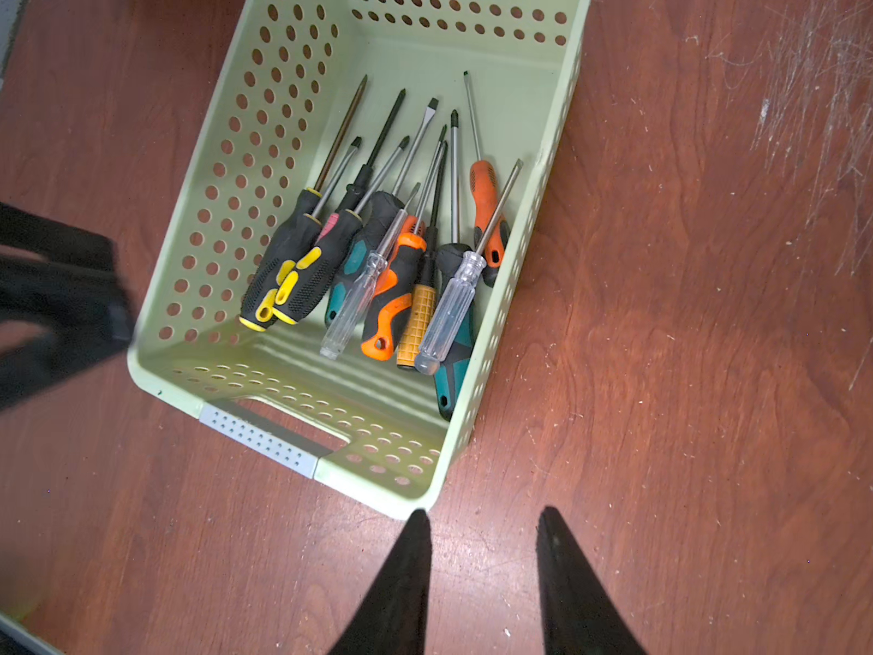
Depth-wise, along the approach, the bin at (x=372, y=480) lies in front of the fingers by 7 centimeters.
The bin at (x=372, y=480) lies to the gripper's left.
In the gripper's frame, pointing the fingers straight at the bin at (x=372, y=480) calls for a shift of 6 centimeters to the left and 6 centimeters down.
